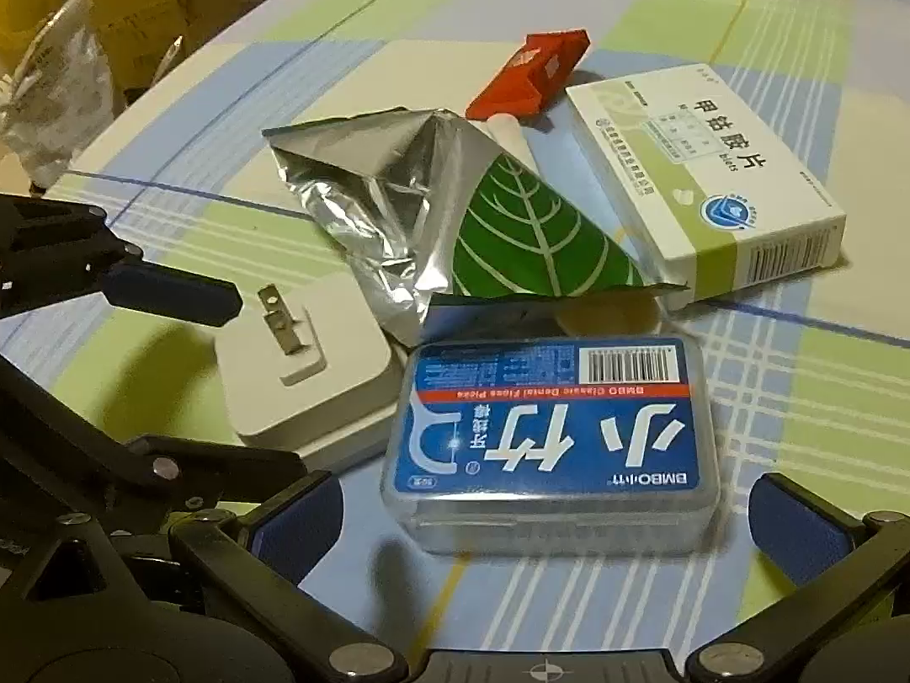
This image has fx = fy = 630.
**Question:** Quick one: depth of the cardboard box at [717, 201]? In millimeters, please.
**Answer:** about 210mm

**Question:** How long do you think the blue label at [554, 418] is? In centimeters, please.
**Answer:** about 7.5cm

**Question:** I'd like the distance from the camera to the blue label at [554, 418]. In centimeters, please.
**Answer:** about 15.8cm

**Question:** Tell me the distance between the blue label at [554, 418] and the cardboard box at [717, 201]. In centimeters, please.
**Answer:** about 10.2cm

